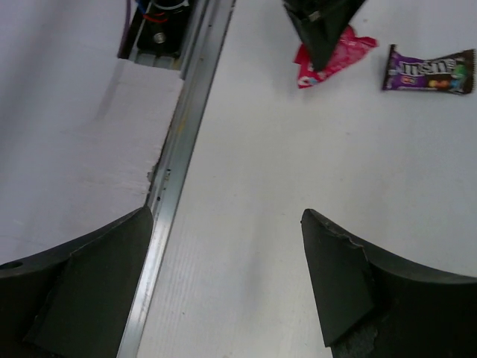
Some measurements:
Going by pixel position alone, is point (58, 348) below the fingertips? Yes.
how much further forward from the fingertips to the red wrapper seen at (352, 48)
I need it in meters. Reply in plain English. In the pointing direction, the distance still to close between the jaws and the red wrapper seen at (352, 48) is 0.273 meters.
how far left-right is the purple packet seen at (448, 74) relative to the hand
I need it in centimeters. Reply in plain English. The lateral offset of the purple packet seen at (448, 74) from the gripper fingertips is 29.1 centimeters to the right.
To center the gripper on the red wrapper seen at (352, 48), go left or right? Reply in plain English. Relative to the gripper, the red wrapper seen at (352, 48) is on the right.
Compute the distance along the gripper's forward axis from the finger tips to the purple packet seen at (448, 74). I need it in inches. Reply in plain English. The forward distance from the fingertips along the approach axis to the purple packet seen at (448, 74) is 11.2 inches.
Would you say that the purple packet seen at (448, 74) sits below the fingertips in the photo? No.
